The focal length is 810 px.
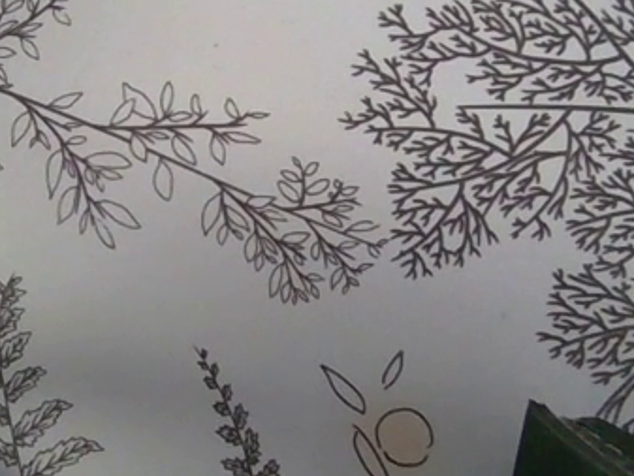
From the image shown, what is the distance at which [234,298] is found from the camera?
0.355 feet

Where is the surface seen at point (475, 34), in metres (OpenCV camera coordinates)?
(0.020, -0.027, 0.111)

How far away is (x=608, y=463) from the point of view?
0.302 feet

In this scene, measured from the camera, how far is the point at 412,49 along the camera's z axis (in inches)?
4.33

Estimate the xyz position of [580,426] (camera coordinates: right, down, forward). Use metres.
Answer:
(0.029, 0.021, 0.101)

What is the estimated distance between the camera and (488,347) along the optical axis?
110mm

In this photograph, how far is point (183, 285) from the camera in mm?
108

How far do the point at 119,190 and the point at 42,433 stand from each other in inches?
1.37

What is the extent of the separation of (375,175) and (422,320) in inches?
0.77

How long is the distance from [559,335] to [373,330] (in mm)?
23

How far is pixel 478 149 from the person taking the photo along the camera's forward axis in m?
0.110

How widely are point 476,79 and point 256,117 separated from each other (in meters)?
0.029

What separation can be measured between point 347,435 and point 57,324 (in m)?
0.041

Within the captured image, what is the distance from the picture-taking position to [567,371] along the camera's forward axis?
0.111 metres

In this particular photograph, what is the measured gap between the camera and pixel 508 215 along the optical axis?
11.0cm

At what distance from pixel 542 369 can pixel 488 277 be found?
1.3 cm

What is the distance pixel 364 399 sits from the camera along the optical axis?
0.109 m

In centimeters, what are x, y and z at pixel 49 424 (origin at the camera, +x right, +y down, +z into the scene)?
(-3.6, 2.5, 10.7)
